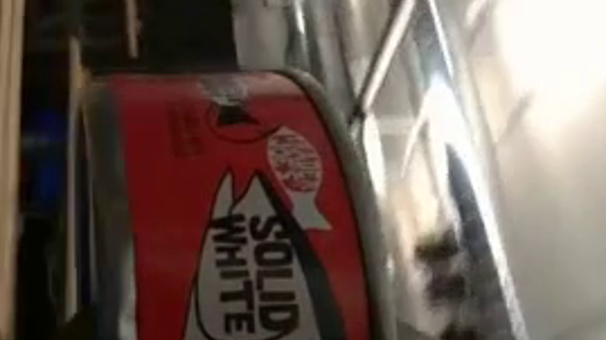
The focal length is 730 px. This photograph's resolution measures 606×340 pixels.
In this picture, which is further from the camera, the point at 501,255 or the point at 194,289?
the point at 501,255

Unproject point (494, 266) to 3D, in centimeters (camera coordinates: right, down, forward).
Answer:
(99.1, 52.1, 409.7)

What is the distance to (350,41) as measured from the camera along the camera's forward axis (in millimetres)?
5062

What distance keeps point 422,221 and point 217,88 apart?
4.793 metres

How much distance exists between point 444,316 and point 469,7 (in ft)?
5.978

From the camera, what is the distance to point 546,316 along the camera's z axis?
3961 millimetres

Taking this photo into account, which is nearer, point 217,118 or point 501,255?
point 217,118

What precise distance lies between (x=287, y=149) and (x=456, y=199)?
439.4cm

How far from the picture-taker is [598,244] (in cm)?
362.5

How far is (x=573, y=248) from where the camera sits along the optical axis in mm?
3767

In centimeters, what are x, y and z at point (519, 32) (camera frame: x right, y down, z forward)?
(109.5, -70.8, 410.6)

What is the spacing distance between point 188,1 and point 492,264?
8.635 ft

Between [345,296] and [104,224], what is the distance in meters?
0.030

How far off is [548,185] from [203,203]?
403.3 cm

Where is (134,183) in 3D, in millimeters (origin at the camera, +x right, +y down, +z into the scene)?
(-20, 2, 85)

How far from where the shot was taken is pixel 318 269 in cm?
8.8

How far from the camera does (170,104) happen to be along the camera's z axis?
0.094 m

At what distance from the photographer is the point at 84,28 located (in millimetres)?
3473

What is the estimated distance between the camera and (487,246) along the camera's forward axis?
162.95 inches

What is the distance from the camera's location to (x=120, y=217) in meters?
0.083

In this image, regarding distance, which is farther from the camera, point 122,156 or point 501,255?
point 501,255
